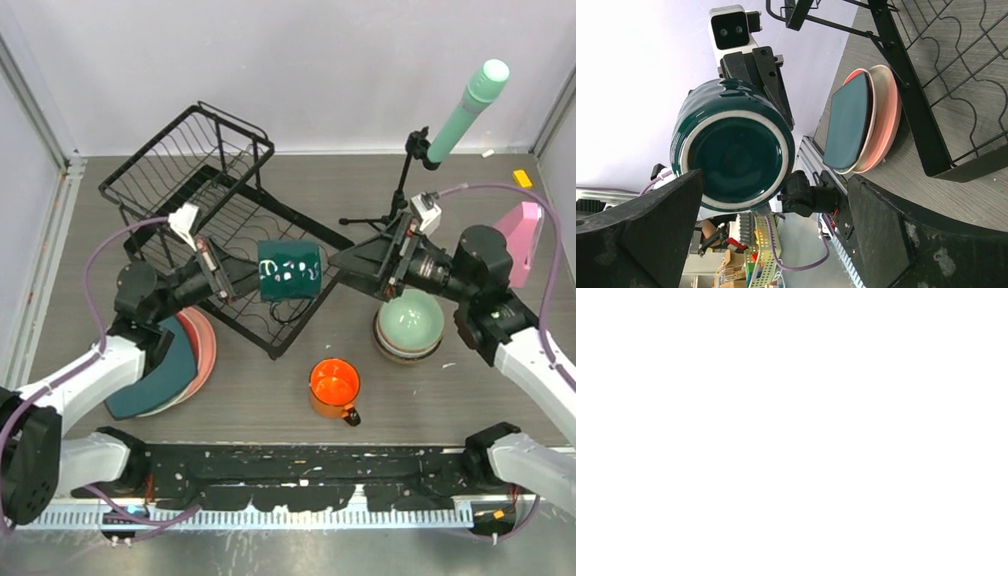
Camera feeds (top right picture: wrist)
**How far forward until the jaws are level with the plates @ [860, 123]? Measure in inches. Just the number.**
9.5

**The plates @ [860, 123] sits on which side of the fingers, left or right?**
right

